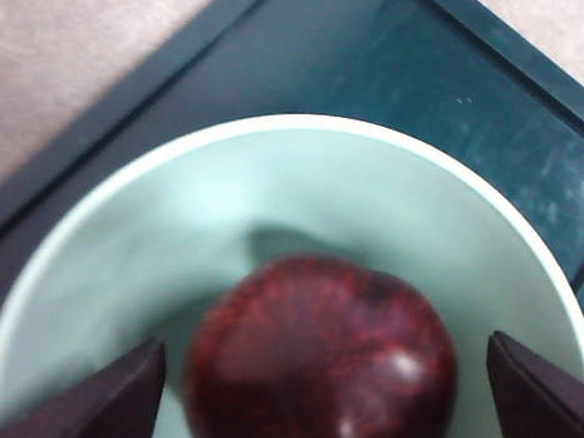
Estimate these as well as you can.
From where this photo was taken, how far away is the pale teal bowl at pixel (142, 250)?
140 millimetres
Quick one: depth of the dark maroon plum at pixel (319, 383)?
108 millimetres
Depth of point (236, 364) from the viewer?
114 millimetres
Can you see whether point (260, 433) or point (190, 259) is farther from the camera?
point (190, 259)
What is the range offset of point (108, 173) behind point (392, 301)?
60 millimetres
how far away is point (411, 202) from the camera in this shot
142 millimetres
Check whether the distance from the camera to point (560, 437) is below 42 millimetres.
no
